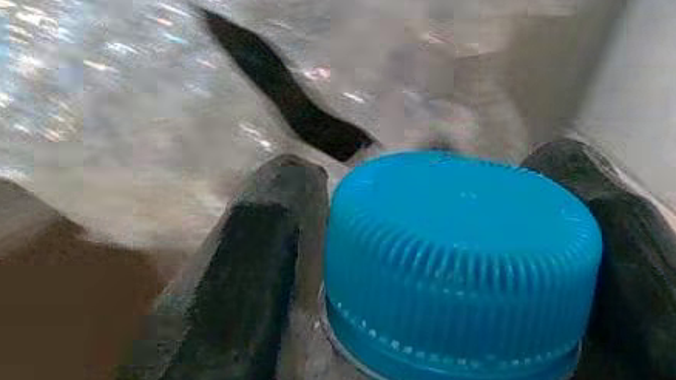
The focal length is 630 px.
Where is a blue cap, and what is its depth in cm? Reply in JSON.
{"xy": [463, 258], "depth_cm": 6.1}
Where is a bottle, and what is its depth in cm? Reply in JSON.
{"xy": [443, 339], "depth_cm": 6.2}
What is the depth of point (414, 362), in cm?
6.4
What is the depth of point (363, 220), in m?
0.068
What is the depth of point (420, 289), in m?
0.061
